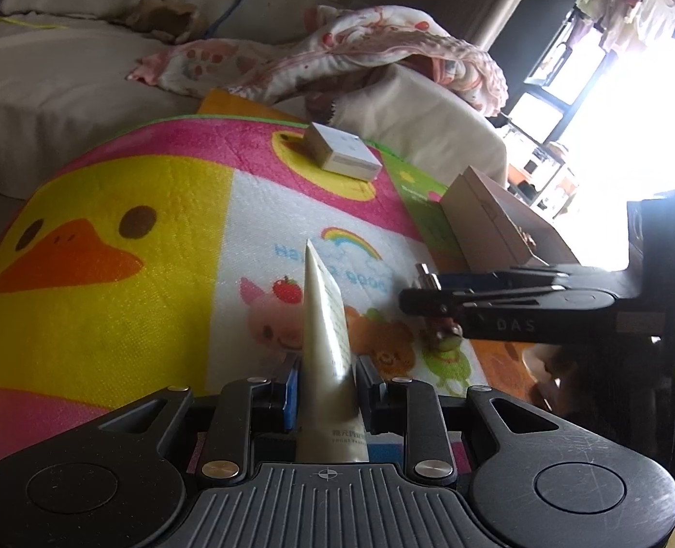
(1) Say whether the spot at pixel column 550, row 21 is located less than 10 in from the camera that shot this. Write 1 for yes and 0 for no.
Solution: 0
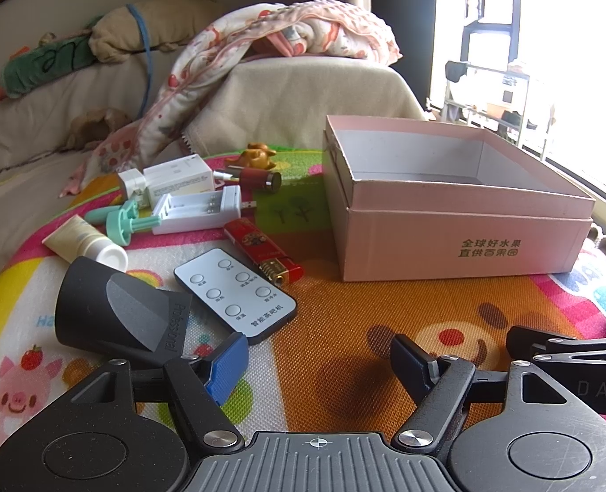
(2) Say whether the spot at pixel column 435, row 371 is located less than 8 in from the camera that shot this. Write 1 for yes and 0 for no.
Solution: 1
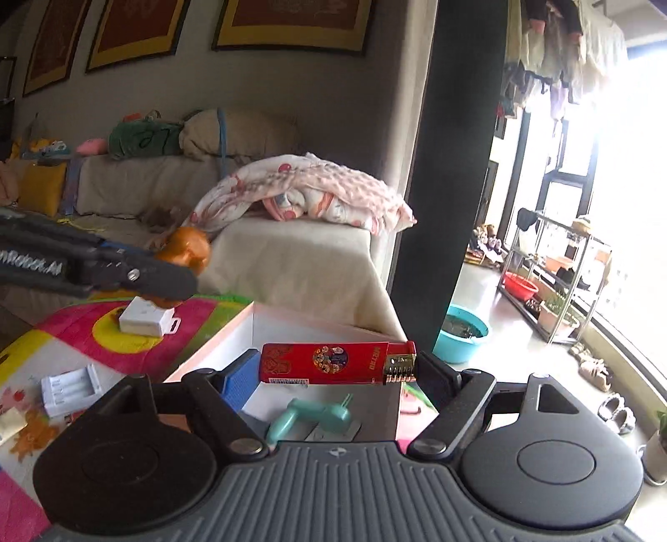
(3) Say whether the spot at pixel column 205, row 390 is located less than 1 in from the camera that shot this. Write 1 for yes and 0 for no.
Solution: 0
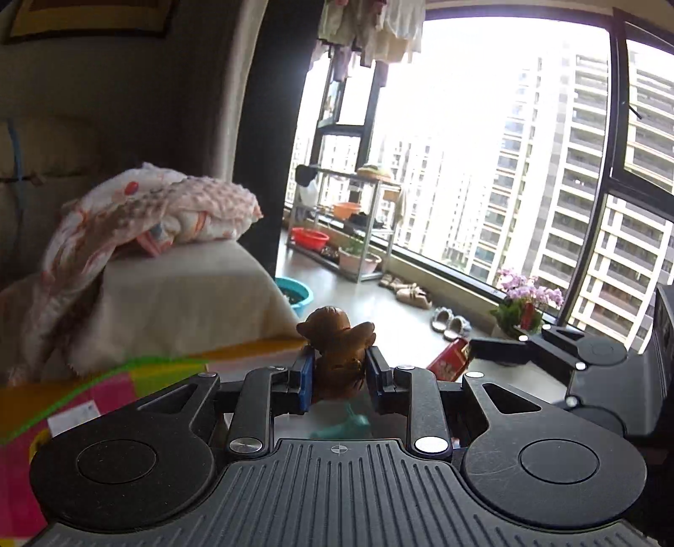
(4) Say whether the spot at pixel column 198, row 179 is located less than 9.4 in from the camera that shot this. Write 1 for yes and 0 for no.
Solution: 0
